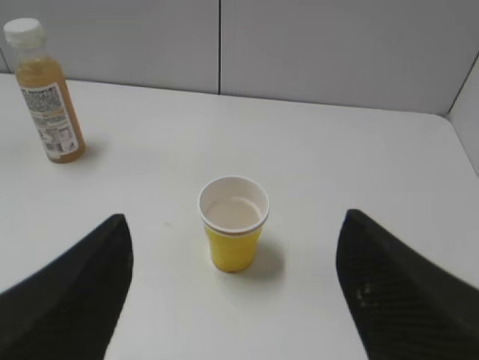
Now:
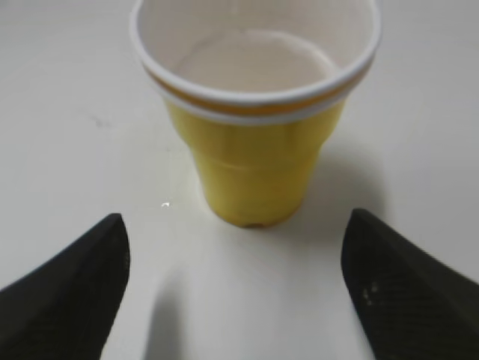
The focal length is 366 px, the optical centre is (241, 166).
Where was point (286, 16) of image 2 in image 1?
[245, 193]
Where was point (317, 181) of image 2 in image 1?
[258, 254]
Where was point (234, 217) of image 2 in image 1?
[224, 268]
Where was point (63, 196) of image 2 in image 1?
[151, 258]
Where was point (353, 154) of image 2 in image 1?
[274, 242]
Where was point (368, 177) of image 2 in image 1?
[279, 252]
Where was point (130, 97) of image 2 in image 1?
[176, 212]
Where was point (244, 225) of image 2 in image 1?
[227, 271]
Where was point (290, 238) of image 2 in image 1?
[246, 276]
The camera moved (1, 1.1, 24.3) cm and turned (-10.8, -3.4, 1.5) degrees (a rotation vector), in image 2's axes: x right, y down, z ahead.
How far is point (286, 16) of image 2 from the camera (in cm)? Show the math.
Match in image 1: (245, 193)
Lens distortion: small
With the camera's turn undone = (245, 193) rotated by (10.8, 3.4, -1.5) degrees = (267, 123)
Disparity in y = 123 − 16 = 107 px
Pixels from centre = 123 − 166 = -43 px
Depth = (focal length × move down − pixels from centre × move ahead) / disparity = (366 × 1.1 − (-43) × 24.3) / 107 = (402.6 − (-1044.9)) / 107 = 1447.5 / 107 = 13.5 cm
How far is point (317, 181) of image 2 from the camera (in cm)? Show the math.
Match in image 1: (258, 254)
Lens distortion: small
With the camera's turn undone = (258, 254) rotated by (10.8, 3.4, -1.5) degrees = (281, 183)
Disparity in x = 281 − 317 = -36 px
Pixels from centre = 281 − 241 = 40 px
Depth = (focal length × move right − pixels from centre × move ahead) / disparity = (366 × 1 − 40 × 24.3) / (-36) = (366 − 972) / (-36) = -606 / (-36) = 16.8 cm
